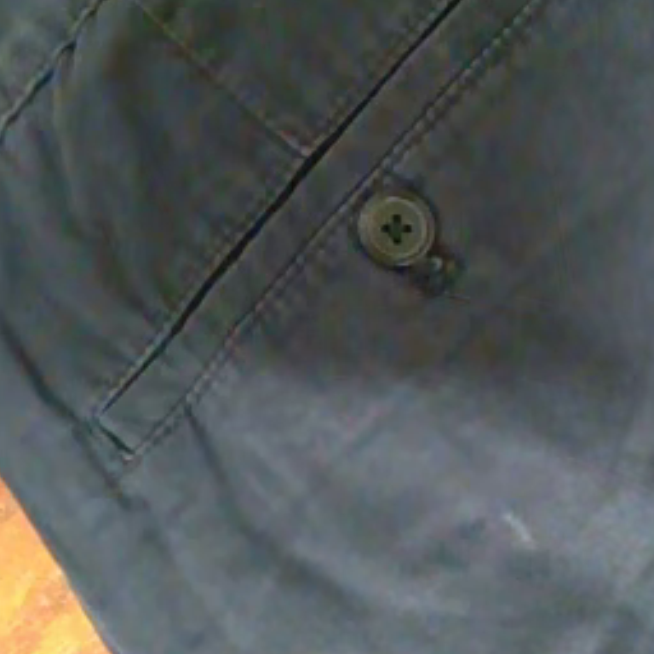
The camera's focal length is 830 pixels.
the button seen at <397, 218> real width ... 15 mm
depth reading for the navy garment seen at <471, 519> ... 166 mm
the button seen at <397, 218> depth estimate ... 165 mm
